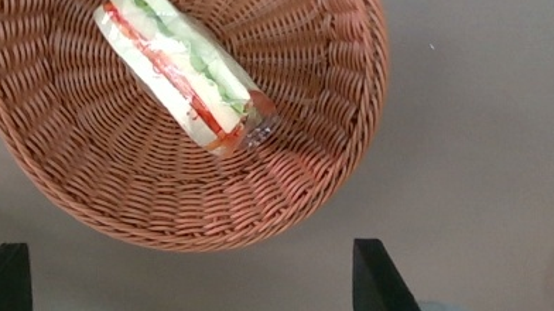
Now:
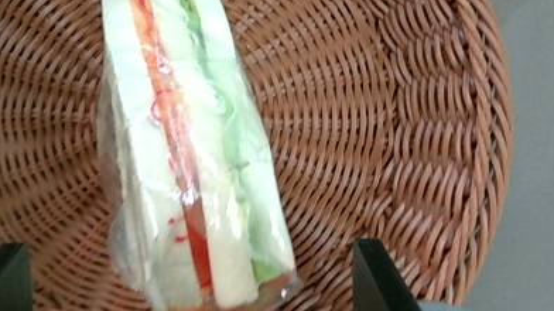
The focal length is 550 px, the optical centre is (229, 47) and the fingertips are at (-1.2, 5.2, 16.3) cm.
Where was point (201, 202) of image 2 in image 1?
[195, 96]
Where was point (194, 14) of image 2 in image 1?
[147, 7]
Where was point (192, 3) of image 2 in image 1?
[143, 1]
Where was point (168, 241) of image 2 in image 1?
[190, 121]
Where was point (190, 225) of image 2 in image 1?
[197, 109]
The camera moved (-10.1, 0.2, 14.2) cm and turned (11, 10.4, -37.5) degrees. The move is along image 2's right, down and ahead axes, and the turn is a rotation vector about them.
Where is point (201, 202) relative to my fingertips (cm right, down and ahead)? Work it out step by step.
Same point in image 1: (195, 96)
Lens distortion: small
Corrected for the turn = (195, 96) rotated by (-11, -10.4, 37.5) degrees = (37, 135)
Shift in x = 37 - 201 = -164 px
Pixels from centre = 37 - 229 = -192 px
Depth = (focal length * move right - pixels from centre * move ahead) / shift = (550 * (-10.1) - (-192) * 14.2) / (-164) = (-5555 - (-2726.4)) / (-164) = -2828.6 / (-164) = 17.2 cm
Right of the camera = (x - centre x) * depth / focal length = (201 - 229) * 17.2 / 550 = -0.9 cm
Down from the camera = (y - centre y) * depth / focal length = (202 - 47) * 17.2 / 550 = 4.8 cm
From the fingertips = (right, down, depth) - fingertips = (-0.9, 4.8, 17.2) - (-1.2, 5.2, 16.3) = (0.3, -0.4, 0.9) cm
Between the fingers? maybe
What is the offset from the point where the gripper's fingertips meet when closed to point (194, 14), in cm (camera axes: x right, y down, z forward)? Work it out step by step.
Same point in image 1: (147, 7)
Lens distortion: small
Corrected for the turn = (147, 7) rotated by (-11, -10.4, 37.5) degrees = (58, 30)
Shift in x = 58 - 194 = -136 px
Pixels from centre = 58 - 229 = -171 px
Depth = (focal length * move right - pixels from centre * move ahead) / shift = (550 * (-10.1) - (-171) * 14.2) / (-136) = (-5555 - (-2428.2)) / (-136) = -3126.8 / (-136) = 23.0 cm
Right of the camera = (x - centre x) * depth / focal length = (194 - 229) * 23.0 / 550 = -1.5 cm
Down from the camera = (y - centre y) * depth / focal length = (14 - 47) * 23.0 / 550 = -1.4 cm
From the fingertips = (right, down, depth) - fingertips = (-1.5, -1.4, 23.0) - (-1.2, 5.2, 16.3) = (-0.3, -6.6, 6.7) cm
Between the fingers? no
